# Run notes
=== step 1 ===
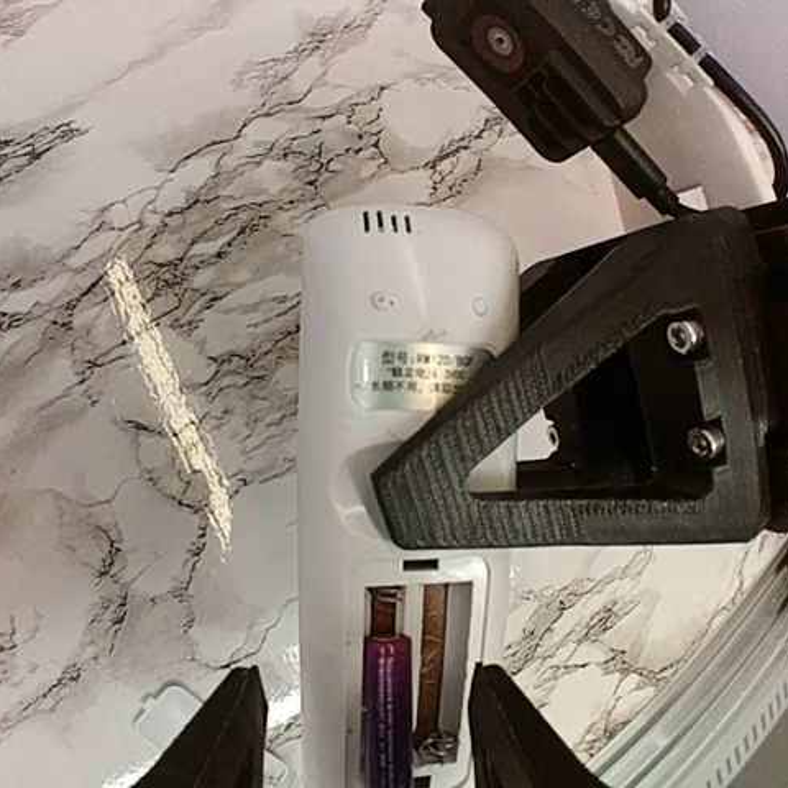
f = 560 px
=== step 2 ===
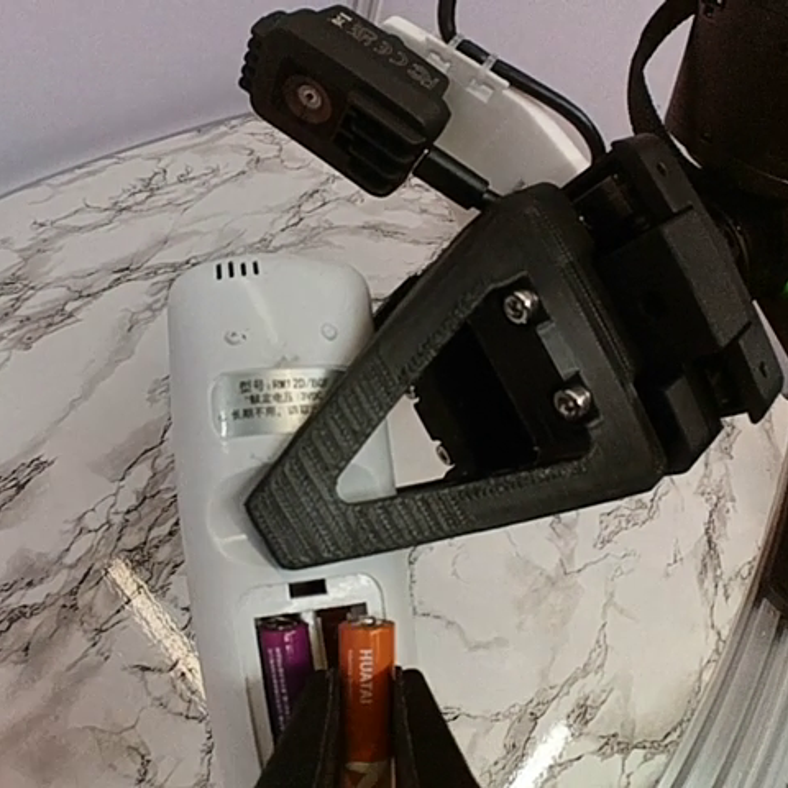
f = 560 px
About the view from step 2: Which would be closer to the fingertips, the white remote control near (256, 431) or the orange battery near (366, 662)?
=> orange battery
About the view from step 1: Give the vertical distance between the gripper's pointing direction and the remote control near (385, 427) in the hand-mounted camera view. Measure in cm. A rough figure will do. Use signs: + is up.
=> +4
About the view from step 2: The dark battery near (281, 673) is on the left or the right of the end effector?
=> left
